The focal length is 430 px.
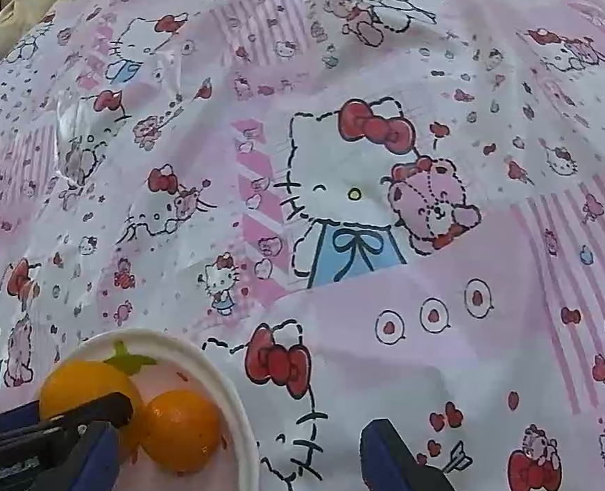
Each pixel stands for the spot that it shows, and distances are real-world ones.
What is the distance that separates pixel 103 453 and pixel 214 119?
283mm

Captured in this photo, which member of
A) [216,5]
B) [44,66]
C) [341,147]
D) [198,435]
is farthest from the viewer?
[44,66]

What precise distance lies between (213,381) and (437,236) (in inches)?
5.48

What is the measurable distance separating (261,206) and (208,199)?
44 mm

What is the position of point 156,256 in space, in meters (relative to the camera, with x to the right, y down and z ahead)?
(-0.101, 0.006, 0.286)

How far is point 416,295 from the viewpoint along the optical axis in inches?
7.97

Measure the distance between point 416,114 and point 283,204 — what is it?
0.104 meters

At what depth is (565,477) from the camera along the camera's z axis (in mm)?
142

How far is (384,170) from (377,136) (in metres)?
0.028

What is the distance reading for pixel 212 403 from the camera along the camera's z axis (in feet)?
0.685

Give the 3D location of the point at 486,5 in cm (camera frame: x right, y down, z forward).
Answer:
(14.3, -18.5, 26.6)

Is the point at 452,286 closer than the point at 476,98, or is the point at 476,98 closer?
the point at 452,286

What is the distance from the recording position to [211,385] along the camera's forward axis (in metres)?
0.215

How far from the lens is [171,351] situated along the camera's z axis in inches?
9.22

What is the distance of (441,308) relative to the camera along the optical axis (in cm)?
19.4

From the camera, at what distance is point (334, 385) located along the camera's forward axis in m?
0.192

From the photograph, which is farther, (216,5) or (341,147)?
(216,5)

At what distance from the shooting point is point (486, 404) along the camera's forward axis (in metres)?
0.165

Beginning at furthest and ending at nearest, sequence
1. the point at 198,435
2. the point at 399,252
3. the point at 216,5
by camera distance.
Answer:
the point at 216,5 → the point at 399,252 → the point at 198,435

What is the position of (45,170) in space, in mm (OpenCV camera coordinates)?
(-281, -95, 414)

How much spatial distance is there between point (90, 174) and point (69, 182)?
0.108 ft

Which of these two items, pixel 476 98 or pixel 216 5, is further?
pixel 216 5

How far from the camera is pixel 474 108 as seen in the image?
23.6 centimetres
